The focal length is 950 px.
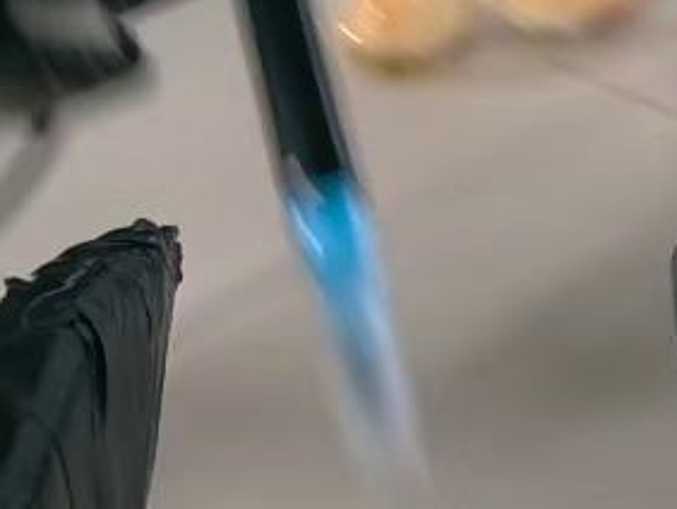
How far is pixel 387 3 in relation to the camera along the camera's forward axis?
43.0cm

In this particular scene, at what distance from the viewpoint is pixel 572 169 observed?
336mm

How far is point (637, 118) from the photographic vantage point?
352 millimetres

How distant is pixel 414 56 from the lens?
0.423 metres

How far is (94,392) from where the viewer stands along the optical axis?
0.073 m

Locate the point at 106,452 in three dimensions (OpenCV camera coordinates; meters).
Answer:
(-0.018, 0.015, 0.075)

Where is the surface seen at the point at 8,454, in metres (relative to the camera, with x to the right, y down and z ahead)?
(-0.022, 0.013, 0.063)

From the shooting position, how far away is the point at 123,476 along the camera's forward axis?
0.264 feet

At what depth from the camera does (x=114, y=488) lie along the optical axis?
78 millimetres

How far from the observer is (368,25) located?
1.410ft

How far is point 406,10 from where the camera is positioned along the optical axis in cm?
42.3

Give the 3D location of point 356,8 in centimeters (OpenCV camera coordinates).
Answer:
(0.8, -11.6, 43.9)
